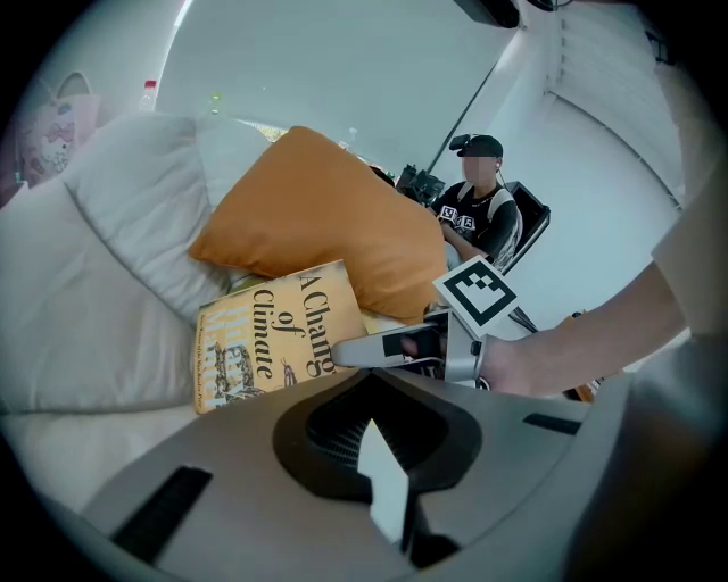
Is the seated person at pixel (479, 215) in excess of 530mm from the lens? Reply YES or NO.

YES

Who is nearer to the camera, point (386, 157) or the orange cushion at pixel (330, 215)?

orange cushion at pixel (330, 215)

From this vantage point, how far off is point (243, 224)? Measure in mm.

203

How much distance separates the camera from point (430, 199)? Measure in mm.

1130

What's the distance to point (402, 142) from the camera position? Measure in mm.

848

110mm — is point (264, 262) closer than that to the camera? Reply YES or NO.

NO

